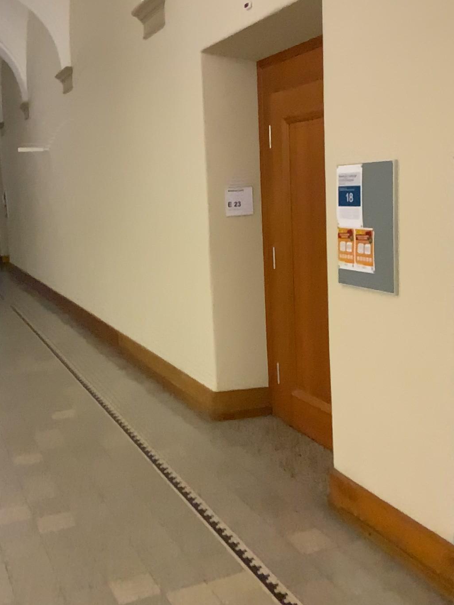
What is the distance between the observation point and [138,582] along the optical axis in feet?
10.5

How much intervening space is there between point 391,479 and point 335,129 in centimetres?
168

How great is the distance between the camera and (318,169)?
14.5 ft

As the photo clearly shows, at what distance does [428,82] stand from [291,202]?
6.52 feet

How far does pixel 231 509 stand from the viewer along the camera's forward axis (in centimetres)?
387

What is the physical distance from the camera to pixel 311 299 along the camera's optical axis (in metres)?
4.67

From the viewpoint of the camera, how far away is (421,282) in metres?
3.02

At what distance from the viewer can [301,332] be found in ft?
15.9

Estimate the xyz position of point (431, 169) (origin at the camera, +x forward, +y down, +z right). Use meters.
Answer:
(2.89, -0.54, 0.83)

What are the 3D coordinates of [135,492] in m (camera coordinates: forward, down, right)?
(4.11, 1.10, -0.53)

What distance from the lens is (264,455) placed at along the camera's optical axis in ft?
15.2

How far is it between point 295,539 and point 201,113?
9.34 ft

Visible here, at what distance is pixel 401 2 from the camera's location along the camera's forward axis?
2.91m

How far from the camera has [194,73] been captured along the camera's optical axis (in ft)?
16.0

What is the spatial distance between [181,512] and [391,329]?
1.53 metres

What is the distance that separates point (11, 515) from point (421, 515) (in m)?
2.14

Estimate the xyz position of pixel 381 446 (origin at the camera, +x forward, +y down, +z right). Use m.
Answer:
(3.43, 0.68, 0.74)
